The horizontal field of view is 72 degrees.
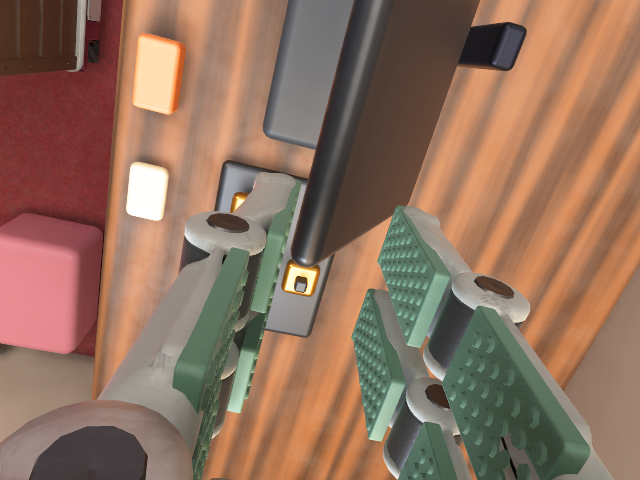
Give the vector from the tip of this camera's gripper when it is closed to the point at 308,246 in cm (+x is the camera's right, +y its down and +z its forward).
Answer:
(-0.7, -1.2, 2.3)

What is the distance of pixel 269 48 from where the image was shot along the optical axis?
0.391 metres

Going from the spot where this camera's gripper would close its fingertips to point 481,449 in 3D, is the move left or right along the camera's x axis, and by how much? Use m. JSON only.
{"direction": "right", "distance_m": 0.024}

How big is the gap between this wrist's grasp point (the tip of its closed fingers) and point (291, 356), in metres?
0.415

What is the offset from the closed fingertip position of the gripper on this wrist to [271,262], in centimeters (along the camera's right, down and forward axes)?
(-1.3, -1.0, -3.4)

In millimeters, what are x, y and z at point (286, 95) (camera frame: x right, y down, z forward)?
(-29, -125, 385)

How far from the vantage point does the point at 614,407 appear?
143.4cm

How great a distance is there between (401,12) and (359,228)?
0.083m

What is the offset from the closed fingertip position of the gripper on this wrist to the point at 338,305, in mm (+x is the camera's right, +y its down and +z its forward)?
(18, 59, 371)

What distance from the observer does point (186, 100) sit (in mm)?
405

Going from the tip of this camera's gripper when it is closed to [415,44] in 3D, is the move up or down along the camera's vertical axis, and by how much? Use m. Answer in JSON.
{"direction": "up", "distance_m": 0.084}

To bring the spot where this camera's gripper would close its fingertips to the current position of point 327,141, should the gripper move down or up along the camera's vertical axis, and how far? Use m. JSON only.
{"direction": "up", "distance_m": 0.045}

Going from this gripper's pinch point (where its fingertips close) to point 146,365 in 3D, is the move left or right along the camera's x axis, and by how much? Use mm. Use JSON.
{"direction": "left", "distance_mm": 23}

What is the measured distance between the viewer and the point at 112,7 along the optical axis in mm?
1114

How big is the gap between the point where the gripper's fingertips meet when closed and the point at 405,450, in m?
0.046

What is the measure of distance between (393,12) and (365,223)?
0.086 m

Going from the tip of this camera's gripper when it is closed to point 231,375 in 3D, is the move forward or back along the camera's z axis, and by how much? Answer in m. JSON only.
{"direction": "back", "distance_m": 0.031}

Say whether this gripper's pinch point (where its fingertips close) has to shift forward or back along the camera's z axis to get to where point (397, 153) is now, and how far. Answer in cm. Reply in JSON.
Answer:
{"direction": "forward", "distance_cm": 6.5}

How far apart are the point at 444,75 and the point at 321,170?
110 mm

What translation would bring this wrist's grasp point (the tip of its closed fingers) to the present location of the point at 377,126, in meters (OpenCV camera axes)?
(0.017, -0.054, 0.026)
